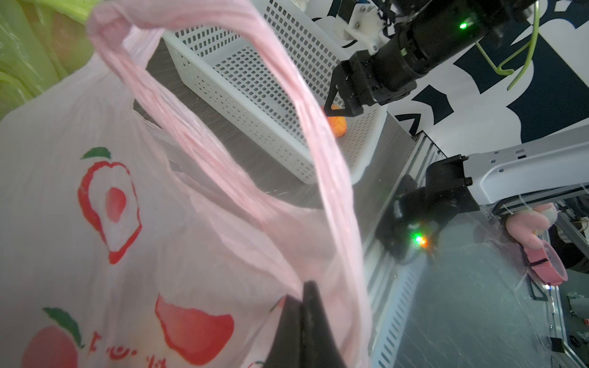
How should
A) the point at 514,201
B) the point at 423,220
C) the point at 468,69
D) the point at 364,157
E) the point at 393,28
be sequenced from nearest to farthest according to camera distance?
the point at 393,28
the point at 364,157
the point at 423,220
the point at 468,69
the point at 514,201

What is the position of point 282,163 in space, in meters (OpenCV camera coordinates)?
(-0.020, -0.033, 0.357)

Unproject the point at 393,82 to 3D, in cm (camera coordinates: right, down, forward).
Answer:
(12.0, -11.4, 24.7)

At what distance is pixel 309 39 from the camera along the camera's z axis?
40.7 centimetres

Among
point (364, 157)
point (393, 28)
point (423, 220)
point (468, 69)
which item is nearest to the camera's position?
point (393, 28)

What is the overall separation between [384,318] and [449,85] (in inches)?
21.76

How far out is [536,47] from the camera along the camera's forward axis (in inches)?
16.24

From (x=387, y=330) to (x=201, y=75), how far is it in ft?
1.450

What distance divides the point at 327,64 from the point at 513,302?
677 millimetres

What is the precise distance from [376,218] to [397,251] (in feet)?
0.216

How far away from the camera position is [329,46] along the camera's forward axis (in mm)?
399

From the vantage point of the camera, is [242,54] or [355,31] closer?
[355,31]

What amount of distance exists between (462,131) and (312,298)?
0.704 m

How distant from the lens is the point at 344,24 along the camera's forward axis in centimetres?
25.9

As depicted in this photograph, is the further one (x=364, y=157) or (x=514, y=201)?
(x=514, y=201)

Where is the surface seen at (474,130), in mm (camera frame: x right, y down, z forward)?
(493, -139, 560)

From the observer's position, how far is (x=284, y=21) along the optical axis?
15.98 inches

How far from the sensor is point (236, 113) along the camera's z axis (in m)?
0.301

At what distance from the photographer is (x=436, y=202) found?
34.8cm

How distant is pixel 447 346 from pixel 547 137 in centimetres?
34.9

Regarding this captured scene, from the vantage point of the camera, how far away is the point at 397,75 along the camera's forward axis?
238mm

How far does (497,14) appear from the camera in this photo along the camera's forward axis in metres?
0.167

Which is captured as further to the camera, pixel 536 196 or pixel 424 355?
pixel 536 196
